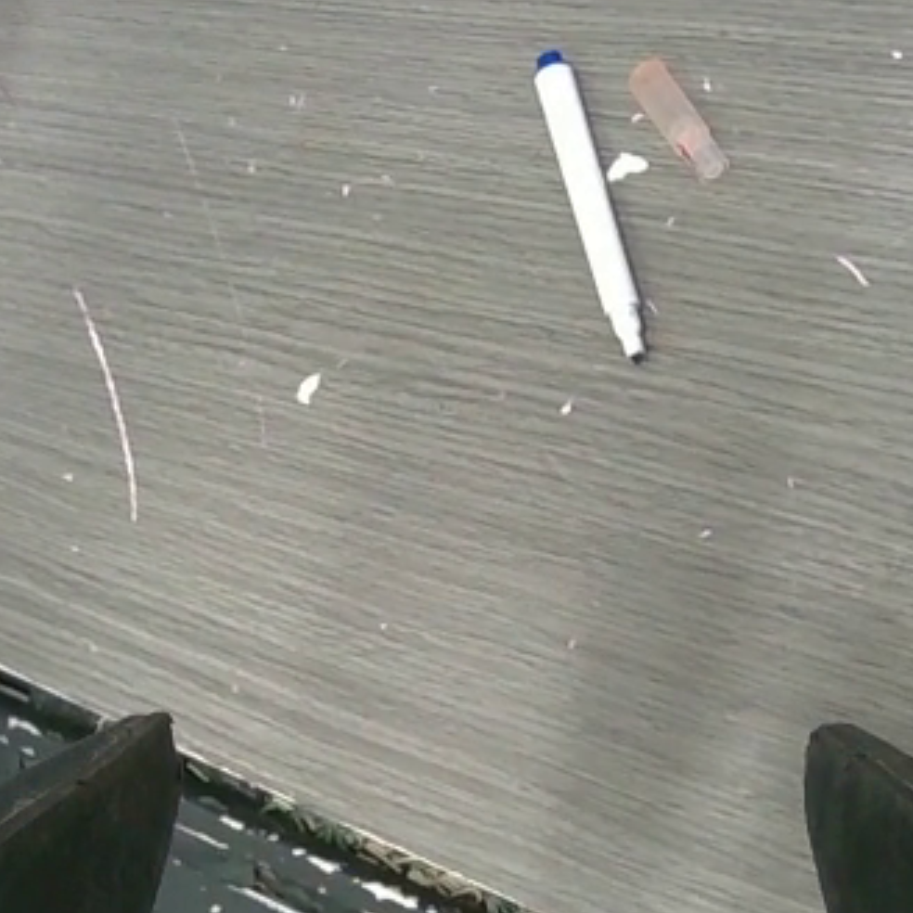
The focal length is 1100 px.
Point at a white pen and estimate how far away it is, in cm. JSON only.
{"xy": [558, 93], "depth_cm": 27.8}
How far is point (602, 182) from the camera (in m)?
0.277
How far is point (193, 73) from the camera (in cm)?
33.3
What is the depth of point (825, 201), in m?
0.259
